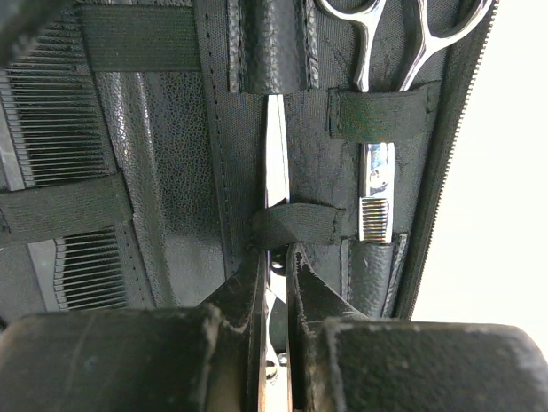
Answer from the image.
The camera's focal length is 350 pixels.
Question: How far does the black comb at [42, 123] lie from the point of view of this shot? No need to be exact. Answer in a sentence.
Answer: The camera is separated from the black comb at [42, 123] by 4 in.

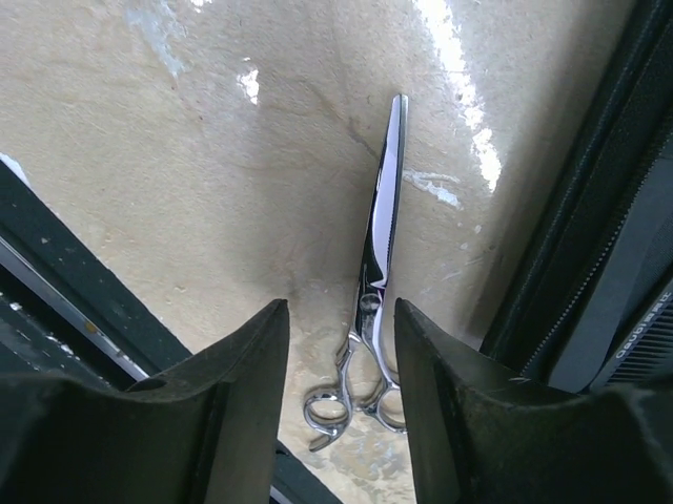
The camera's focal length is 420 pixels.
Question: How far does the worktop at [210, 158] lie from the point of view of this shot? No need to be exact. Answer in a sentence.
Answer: The camera is separated from the worktop at [210, 158] by 5 in.

